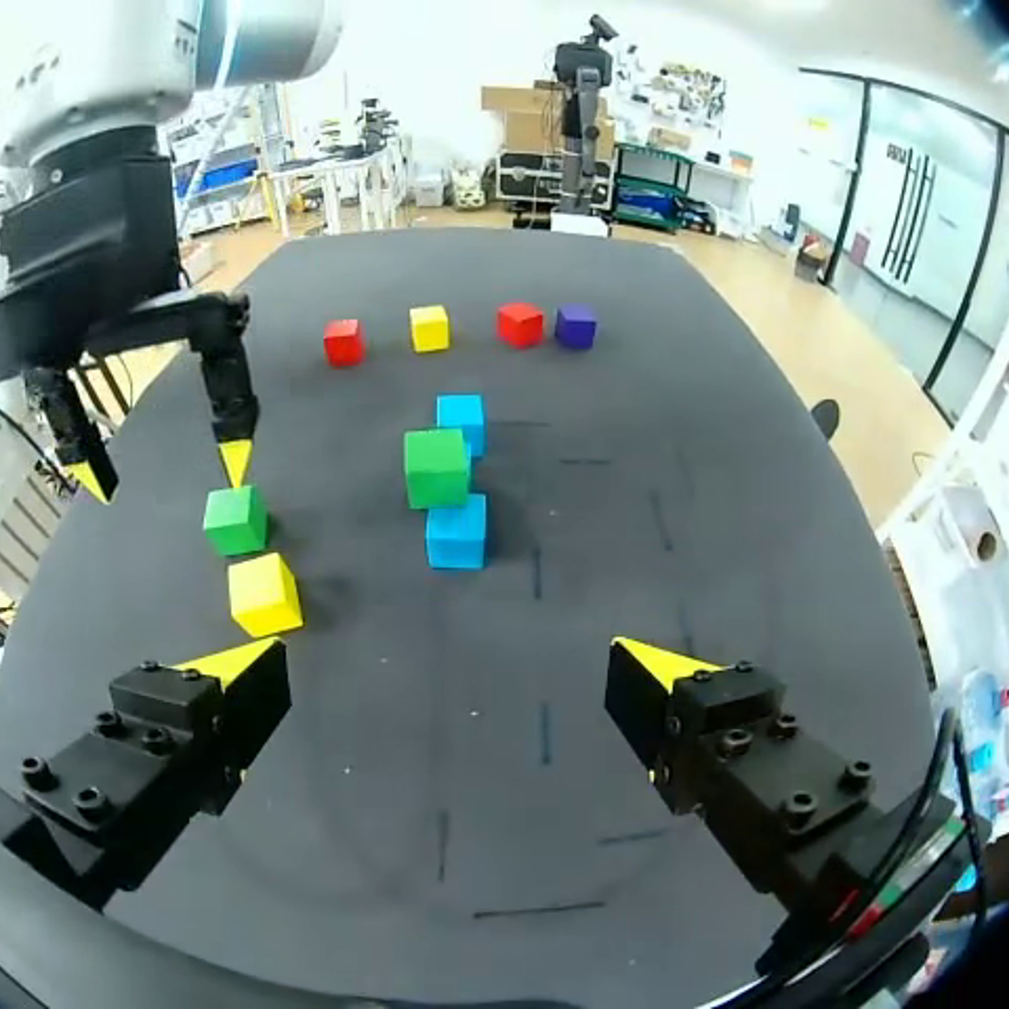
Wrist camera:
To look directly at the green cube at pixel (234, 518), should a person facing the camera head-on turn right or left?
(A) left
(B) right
B

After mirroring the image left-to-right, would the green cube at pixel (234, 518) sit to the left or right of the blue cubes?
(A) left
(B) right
B

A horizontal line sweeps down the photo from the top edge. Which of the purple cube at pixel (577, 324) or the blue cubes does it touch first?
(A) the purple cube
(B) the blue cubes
A

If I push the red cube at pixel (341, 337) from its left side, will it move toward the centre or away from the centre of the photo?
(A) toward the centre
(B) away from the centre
A

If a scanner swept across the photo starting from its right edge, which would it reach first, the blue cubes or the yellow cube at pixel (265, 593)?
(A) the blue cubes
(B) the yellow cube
A

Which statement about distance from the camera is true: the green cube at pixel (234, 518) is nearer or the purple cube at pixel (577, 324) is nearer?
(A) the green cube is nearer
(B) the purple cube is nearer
A

